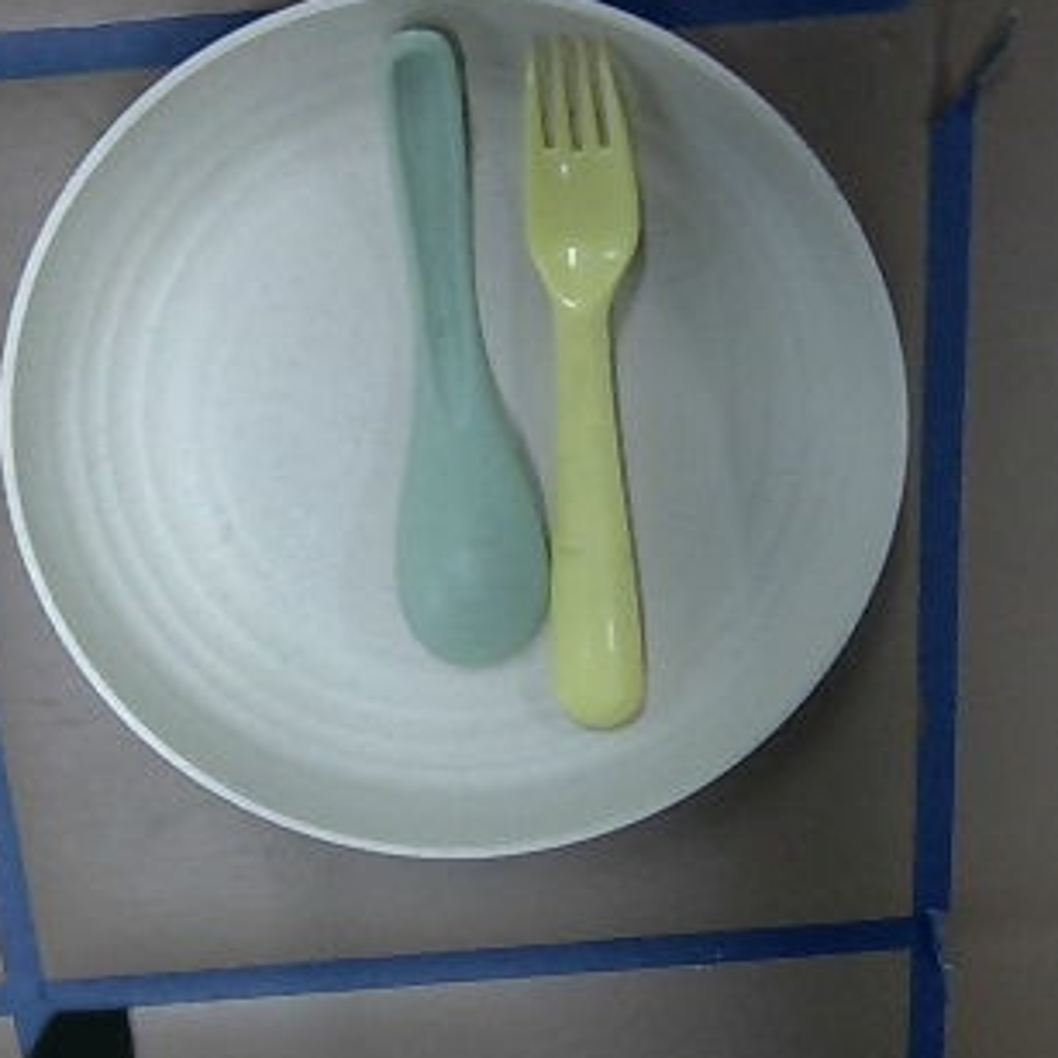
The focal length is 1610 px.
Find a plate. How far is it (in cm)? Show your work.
Position in the image: (208, 349)
Endpoints: (1, 418), (904, 418)
Apparent span = 904 - 1 = 903 px
Physical span ≈ 20.5 cm
Depth = focal length × physical span / apparent span = 1610 × 20.5 / 903 = 36.6 cm
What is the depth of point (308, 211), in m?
0.366
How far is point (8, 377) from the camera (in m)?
0.351
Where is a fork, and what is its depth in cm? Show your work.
Position in the image: (580, 177)
Endpoints: (578, 38), (598, 724)
Apparent span = √((598 - 578)² + (724 - 38)²) = 686 px
Physical span ≈ 16.1 cm
Depth = focal length × physical span / apparent span = 1610 × 16.1 / 686 = 37.8 cm
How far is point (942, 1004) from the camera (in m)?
0.443
